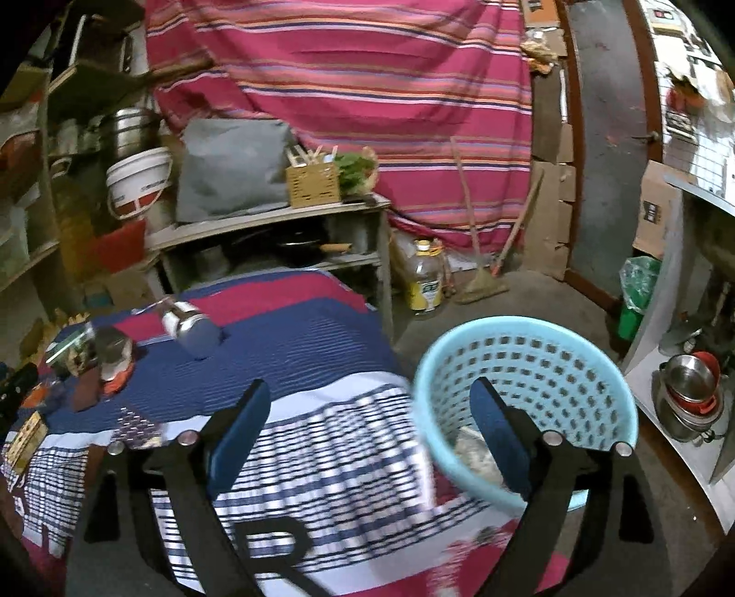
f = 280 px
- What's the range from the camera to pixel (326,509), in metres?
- Roughly 0.16 metres.
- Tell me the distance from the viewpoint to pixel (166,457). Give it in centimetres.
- 6 centimetres, roughly.
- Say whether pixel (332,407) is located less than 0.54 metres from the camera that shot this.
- yes
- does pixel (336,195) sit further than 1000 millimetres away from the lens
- no
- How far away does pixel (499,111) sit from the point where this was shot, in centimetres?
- Somewhere near 111 centimetres.
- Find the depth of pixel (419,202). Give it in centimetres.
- It's 128 centimetres away.
